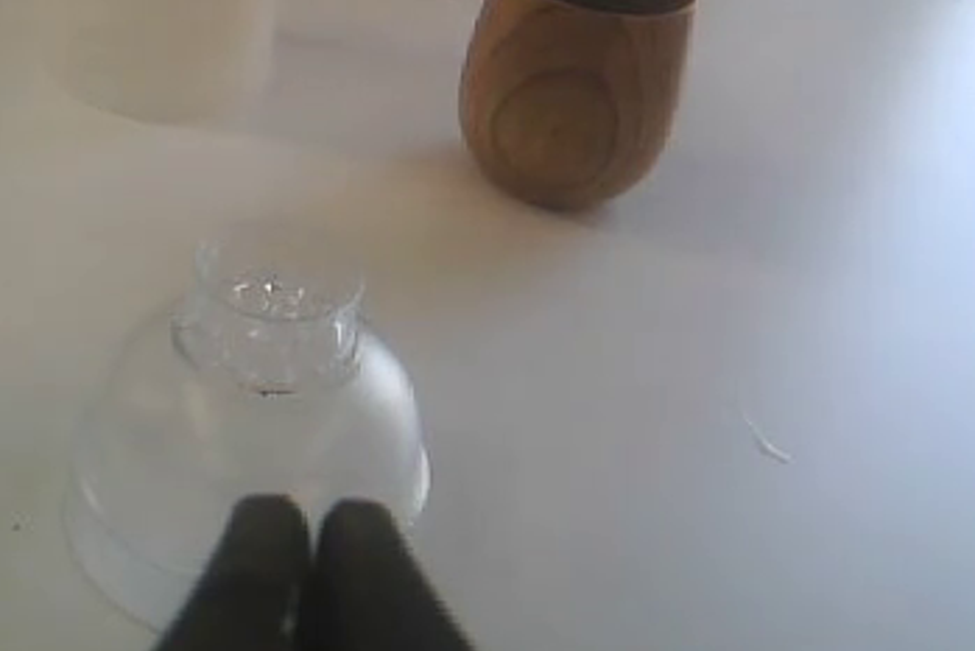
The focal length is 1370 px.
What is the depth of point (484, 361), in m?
0.410
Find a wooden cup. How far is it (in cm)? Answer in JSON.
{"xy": [576, 46], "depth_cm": 44.0}
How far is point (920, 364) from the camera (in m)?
0.433
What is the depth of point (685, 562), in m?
0.350
